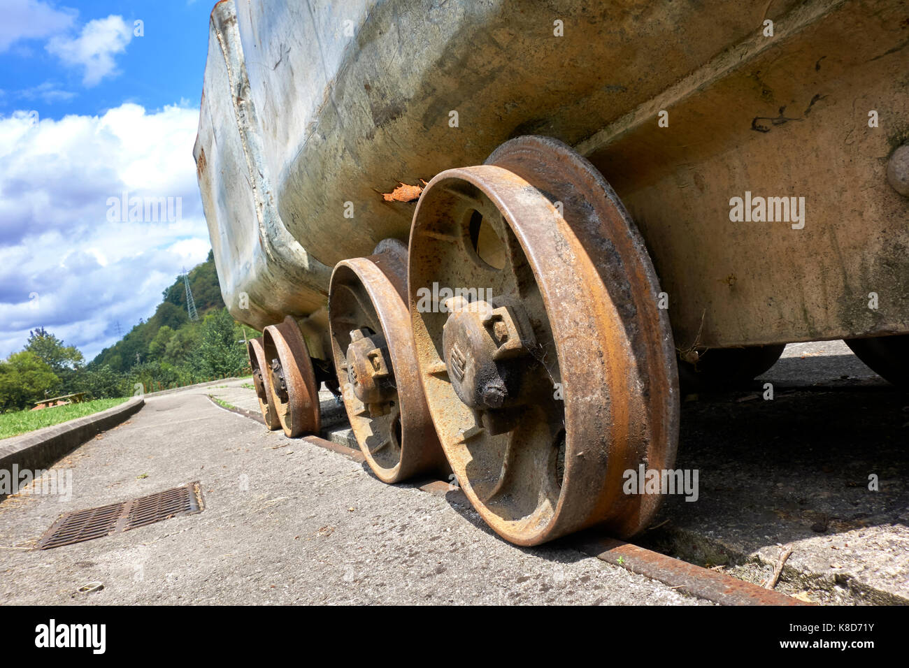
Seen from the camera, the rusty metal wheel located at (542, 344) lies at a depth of 80.5 centimeters.
